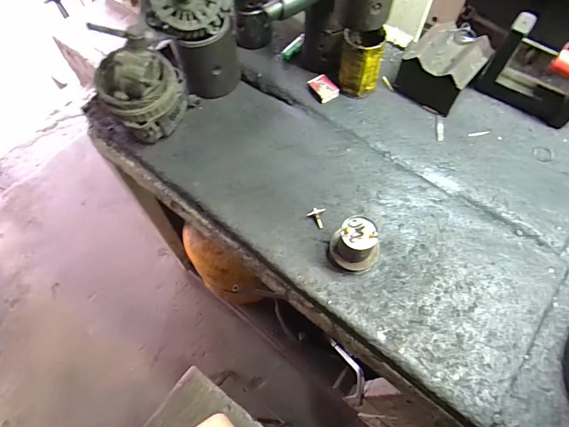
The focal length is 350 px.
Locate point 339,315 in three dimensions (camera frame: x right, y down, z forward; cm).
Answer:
(7.9, 14.7, 50.7)

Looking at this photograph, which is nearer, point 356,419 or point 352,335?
point 352,335

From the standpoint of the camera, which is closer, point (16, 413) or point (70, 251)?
point (16, 413)

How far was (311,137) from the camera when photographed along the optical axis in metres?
0.661

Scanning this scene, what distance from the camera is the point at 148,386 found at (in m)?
1.258

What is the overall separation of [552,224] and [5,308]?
177.6 cm

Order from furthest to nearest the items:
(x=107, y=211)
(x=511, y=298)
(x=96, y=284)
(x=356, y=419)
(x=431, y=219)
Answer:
(x=107, y=211), (x=96, y=284), (x=356, y=419), (x=431, y=219), (x=511, y=298)

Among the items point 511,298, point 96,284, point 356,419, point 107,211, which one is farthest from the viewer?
point 107,211

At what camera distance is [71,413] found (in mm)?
1223

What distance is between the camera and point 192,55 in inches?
25.72

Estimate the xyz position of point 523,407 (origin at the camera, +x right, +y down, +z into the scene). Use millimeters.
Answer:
(303, 246, 444)

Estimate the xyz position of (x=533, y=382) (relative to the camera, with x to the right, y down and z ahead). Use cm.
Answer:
(32.5, 22.1, 45.7)

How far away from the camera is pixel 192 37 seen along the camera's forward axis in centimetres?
58.8

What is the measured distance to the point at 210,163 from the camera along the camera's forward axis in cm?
64.9

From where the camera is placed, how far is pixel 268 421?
3.739 feet

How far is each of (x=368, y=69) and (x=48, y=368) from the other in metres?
1.448

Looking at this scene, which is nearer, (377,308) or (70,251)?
(377,308)

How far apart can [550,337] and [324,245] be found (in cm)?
33.4

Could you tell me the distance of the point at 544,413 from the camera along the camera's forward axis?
439 mm

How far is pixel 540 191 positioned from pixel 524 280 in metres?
0.168

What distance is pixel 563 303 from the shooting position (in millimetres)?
507

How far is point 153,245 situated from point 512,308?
1.291 m

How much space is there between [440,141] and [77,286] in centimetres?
142.3
